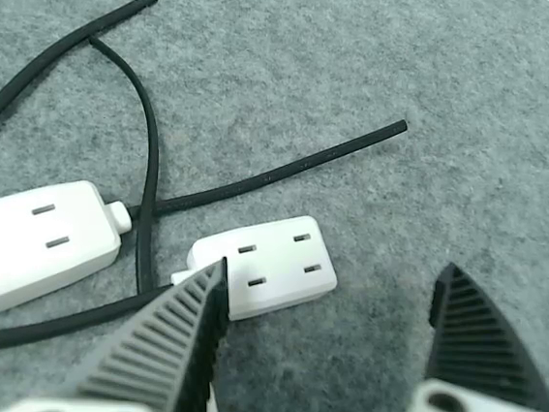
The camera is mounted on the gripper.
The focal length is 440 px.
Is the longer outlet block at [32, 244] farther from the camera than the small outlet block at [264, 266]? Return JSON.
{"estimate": false}

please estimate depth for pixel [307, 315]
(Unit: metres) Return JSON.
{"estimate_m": 0.172}

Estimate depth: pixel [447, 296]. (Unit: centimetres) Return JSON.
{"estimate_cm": 10.7}

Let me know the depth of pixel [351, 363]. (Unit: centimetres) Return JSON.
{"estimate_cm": 17.0}

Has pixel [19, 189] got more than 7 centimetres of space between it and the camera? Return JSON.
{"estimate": true}

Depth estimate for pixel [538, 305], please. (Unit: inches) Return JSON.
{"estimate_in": 8.3}

